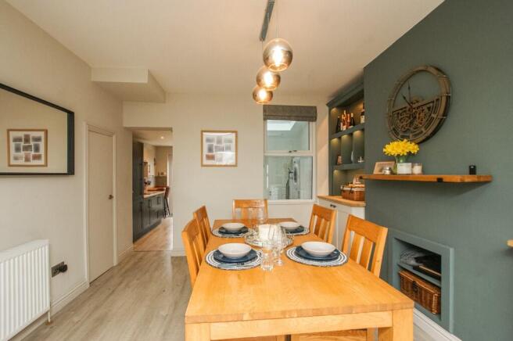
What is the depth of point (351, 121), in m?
3.206
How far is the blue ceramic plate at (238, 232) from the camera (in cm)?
192.5
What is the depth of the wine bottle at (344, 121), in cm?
328.6
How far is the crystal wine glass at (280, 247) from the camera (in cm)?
130.5
